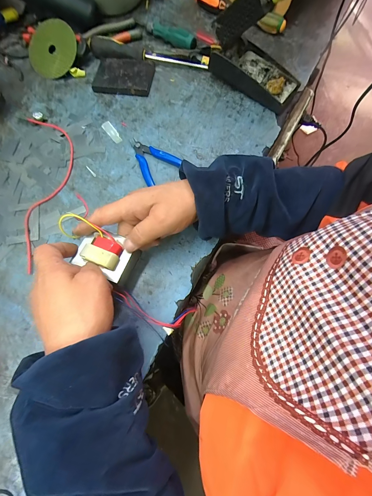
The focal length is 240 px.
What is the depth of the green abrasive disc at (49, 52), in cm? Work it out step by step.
Edges: (52, 18), (52, 79)
Actual size ≈ 11.7 cm
Apparent size = 79 − 18 = 61 px
Depth = focal length × actual size ÷ apparent size = 240 × 11.7 ÷ 61 = 46.0 cm
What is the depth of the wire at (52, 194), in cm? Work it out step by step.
Edges: (32, 118), (29, 274)
Actual size ≈ 24.9 cm
Apparent size = √((32 − 29)² + (274 − 118)²) = 156 px
Depth = focal length × actual size ÷ apparent size = 240 × 24.9 ÷ 156 = 38.3 cm
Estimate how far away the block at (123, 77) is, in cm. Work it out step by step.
Edges: (95, 74), (153, 79)
Actual size ≈ 11.0 cm
Apparent size = √((153 − 95)² + (79 − 74)²) = 58 px
Depth = focal length × actual size ÷ apparent size = 240 × 11.0 ÷ 58 = 45.5 cm
